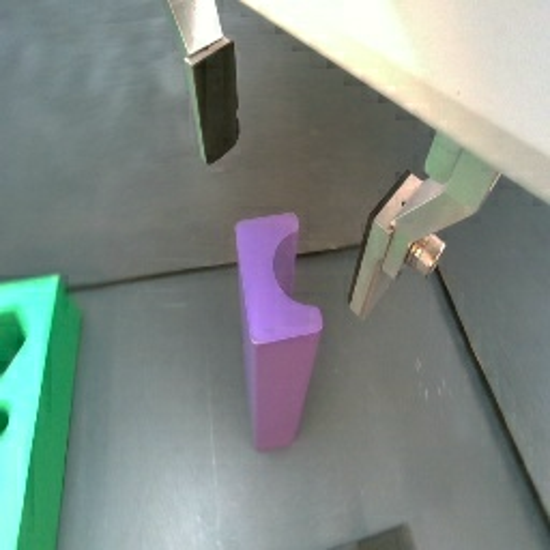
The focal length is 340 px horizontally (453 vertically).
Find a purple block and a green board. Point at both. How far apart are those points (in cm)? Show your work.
Purple block: pixel (282, 336), depth ≈ 15.9 cm
Green board: pixel (39, 321), depth ≈ 27.0 cm
Gap in the image plane ≈ 19.3 cm
Depth gap = 27.0 − 15.9 = 11.1 cm
Total distance = √(gap in the image plane² + depth gap²) = √(19.3² + 11.1²) = 22.3 cm
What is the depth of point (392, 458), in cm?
27.9
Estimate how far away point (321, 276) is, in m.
0.359
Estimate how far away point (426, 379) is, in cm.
31.1
